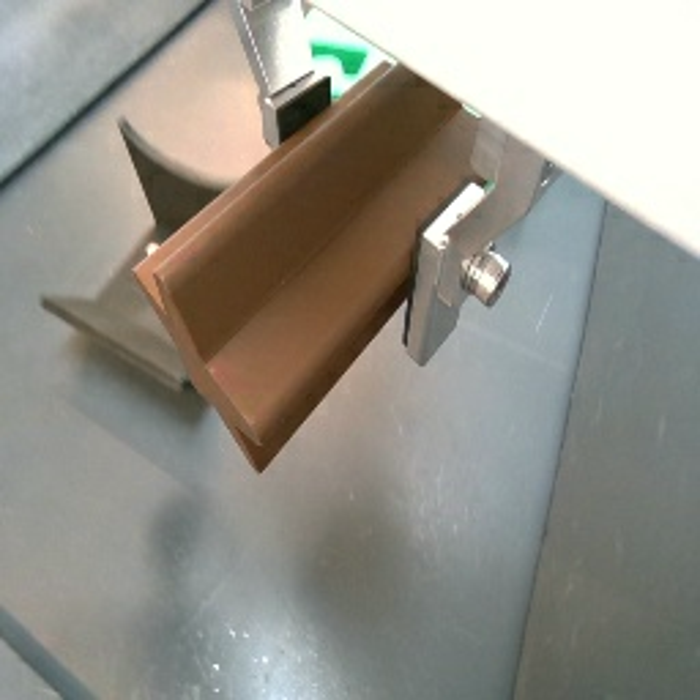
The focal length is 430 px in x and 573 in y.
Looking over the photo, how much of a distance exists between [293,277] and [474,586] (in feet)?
0.572

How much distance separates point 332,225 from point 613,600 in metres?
0.172

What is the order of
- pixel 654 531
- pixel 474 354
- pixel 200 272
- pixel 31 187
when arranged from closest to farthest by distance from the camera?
pixel 200 272 → pixel 654 531 → pixel 474 354 → pixel 31 187

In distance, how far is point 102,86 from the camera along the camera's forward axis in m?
0.453

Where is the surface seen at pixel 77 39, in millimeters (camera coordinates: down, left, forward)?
(-246, 279, 446)

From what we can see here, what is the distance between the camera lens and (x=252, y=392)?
0.313ft

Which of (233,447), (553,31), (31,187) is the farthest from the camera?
(31,187)

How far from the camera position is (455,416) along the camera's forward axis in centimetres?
26.6

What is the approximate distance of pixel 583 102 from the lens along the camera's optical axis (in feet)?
0.179

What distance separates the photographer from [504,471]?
24.8cm

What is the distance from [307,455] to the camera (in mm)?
260

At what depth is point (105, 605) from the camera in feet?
0.746

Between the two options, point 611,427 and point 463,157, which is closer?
point 463,157

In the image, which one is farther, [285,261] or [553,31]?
[285,261]

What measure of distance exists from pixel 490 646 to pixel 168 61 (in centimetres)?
53.2

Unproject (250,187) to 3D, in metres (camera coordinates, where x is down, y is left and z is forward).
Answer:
(-0.029, 0.022, 0.102)

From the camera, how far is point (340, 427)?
0.876 feet

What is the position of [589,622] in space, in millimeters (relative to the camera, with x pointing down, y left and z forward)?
(89, -107, 183)

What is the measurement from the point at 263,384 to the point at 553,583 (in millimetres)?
180

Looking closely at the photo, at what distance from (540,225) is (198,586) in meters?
0.309

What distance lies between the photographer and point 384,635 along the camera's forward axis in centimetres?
21.4

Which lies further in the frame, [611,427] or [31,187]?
[31,187]

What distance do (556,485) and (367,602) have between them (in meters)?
0.114
